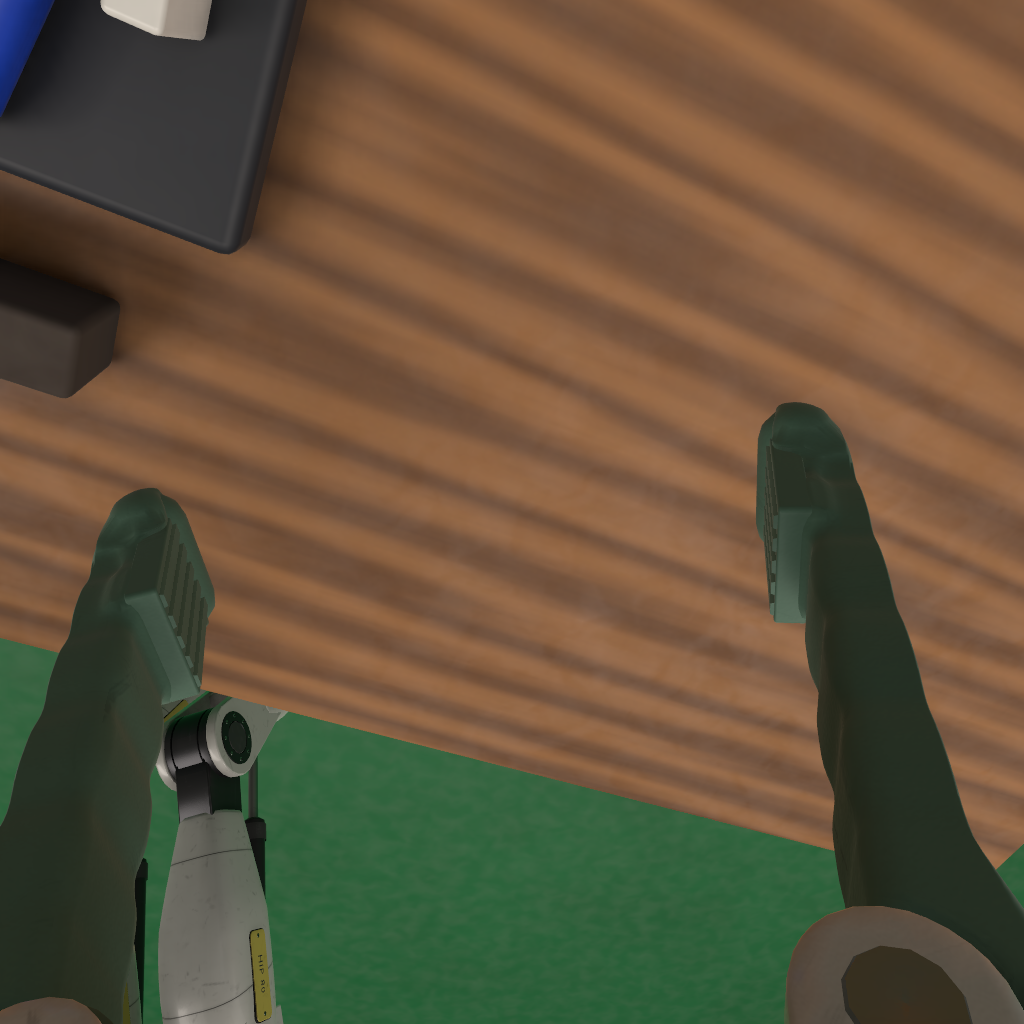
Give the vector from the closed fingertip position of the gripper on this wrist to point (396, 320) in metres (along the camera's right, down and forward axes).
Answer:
(-0.055, -0.103, 0.246)

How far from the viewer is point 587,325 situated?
0.43m

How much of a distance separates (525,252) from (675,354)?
10.3 cm

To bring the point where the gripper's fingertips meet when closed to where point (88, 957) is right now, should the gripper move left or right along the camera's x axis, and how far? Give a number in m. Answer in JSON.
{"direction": "left", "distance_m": 0.040}

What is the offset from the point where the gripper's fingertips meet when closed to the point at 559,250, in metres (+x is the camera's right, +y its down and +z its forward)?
(0.033, -0.137, 0.232)

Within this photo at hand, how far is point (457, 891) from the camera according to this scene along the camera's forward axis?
6.456ft

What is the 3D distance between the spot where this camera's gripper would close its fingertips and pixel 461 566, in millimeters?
330

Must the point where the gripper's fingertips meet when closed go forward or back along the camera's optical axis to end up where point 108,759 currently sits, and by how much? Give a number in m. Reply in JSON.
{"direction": "back", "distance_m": 0.068}

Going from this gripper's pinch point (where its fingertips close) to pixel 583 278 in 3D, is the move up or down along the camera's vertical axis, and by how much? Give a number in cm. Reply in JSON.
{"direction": "up", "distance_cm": 12.4}

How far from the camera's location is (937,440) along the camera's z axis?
18.67 inches

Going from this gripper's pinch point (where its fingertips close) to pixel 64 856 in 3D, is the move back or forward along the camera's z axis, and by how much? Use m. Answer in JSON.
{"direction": "back", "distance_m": 0.085}

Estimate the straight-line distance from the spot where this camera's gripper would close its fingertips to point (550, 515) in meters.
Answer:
0.31

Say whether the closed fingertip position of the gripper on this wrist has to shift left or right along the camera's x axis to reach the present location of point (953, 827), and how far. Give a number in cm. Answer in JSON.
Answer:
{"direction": "right", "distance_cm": 5.3}

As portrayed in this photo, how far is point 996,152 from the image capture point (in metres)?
0.40

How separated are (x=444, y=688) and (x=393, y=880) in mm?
1611

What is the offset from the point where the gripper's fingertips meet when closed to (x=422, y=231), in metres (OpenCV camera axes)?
(-0.038, -0.144, 0.224)

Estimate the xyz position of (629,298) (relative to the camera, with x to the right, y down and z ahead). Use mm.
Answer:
(64, -116, 423)

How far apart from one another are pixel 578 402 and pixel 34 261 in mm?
296

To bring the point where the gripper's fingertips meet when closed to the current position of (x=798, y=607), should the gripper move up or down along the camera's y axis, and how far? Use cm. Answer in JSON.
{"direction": "down", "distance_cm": 1.9}

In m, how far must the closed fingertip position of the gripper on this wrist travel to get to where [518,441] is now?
0.29
